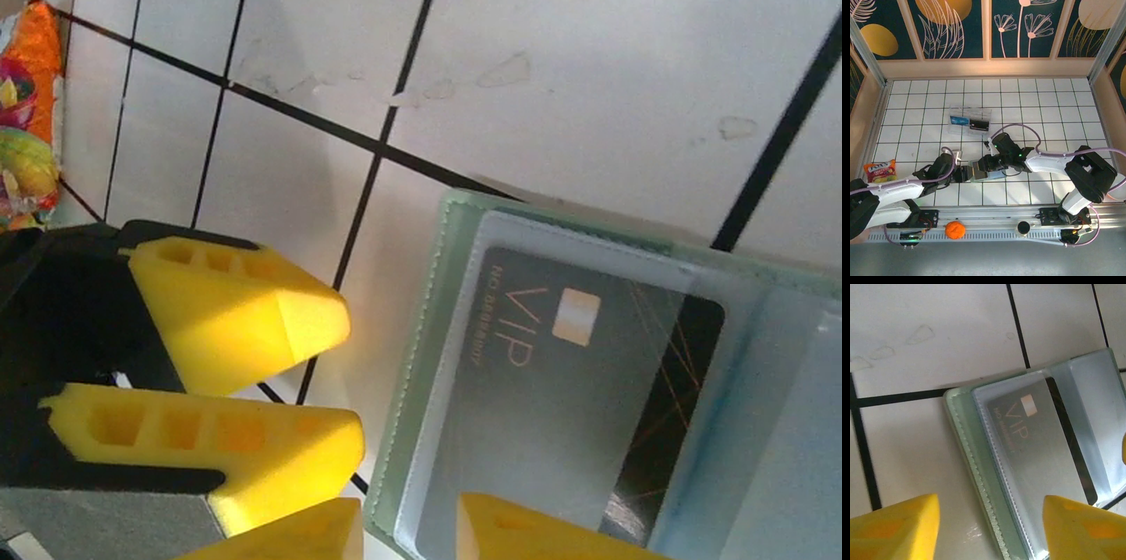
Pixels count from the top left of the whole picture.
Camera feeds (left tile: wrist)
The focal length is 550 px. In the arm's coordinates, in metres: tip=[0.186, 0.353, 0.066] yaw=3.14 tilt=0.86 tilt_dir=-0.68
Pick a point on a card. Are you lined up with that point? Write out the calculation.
Card: pixel (563, 400)
Spot straight below the gripper: (537, 475)
Error right in the image ≈ 0.008 m
Error up in the image ≈ 0.018 m
Image right, in the arm's axes = (cos(yaw), sin(yaw)) = (cos(3.14), sin(3.14)) = (-1.000, 0.002)
Image up, in the arm's axes = (-sin(yaw), cos(yaw)) = (-0.002, -1.000)
Move = error right × image right + error up × image up = 0.008 × (-1.000, 0.002) + 0.018 × (-0.002, -1.000) = (-0.008, -0.018) m
Target = tip + move = (0.186, 0.353) + (-0.008, -0.018) = (0.178, 0.335) m
Distance to move = √((-0.008)² + (-0.018)²) = 0.01970 m
Lined up (within 0.02 m)? 0.01970 < 0.02, so yes
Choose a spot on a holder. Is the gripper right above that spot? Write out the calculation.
Holder: pixel (431, 344)
Spot straight below the gripper: (537, 475)
Error right in the image ≈ -0.033 m
Error up in the image ≈ 0.031 m
Image right, in the arm's axes = (cos(yaw), sin(yaw)) = (cos(3.14), sin(3.14)) = (-1.000, 0.002)
Image up, in the arm's axes = (-sin(yaw), cos(yaw)) = (-0.002, -1.000)
Move = error right × image right + error up × image up = -0.033 × (-1.000, 0.002) + 0.031 × (-0.002, -1.000) = (0.033, -0.031) m
Target = tip + move = (0.186, 0.353) + (0.033, -0.031) = (0.219, 0.322) m
Distance to move = √(0.033² + (-0.031)²) = 0.045 m
Lined up (within 0.02 m)? 0.045 ≥ 0.02, so no
